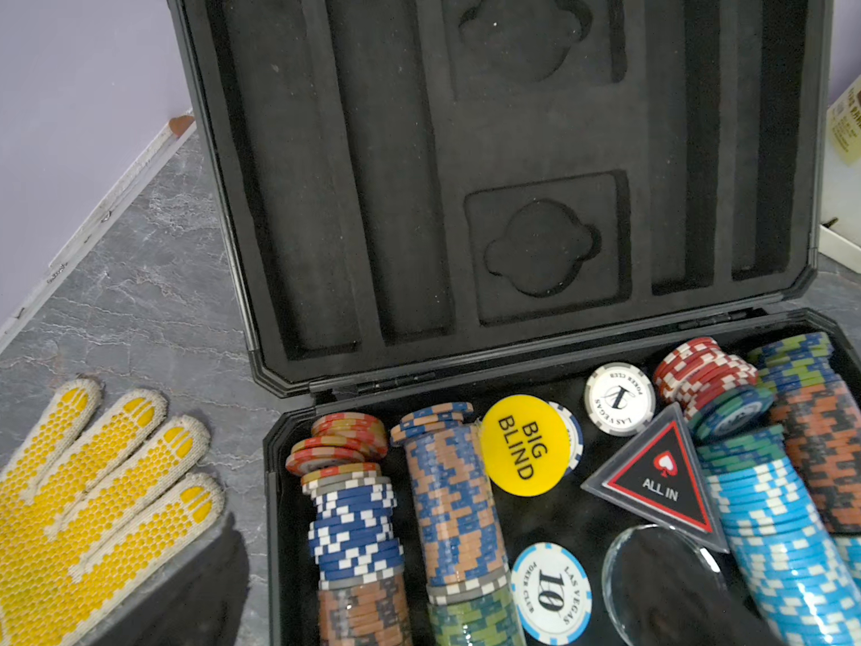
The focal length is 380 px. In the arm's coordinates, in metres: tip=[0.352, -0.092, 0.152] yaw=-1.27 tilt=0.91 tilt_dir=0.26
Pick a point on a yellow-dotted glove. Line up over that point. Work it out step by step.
Yellow-dotted glove: pixel (86, 513)
Where the gripper would land: (411, 542)
Gap right in the image ~ -0.182 m
Gap up in the image ~ 0.014 m
Image right, in the arm's axes = (cos(yaw), sin(yaw)) = (cos(-1.27), sin(-1.27)) = (0.296, -0.955)
Image up, in the arm's axes = (-sin(yaw), cos(yaw)) = (0.955, 0.296)
Move = gap right * image right + gap up * image up = -0.182 * (0.296, -0.955) + 0.014 * (0.955, 0.296) = (-0.041, 0.178) m
Goal = tip + move = (0.352, -0.092) + (-0.041, 0.178) = (0.311, 0.086) m
Distance to move = sqrt((-0.041)**2 + 0.178**2) = 0.183 m
Lined up before moving (within 0.02 m)? 0.183 >= 0.02, so no
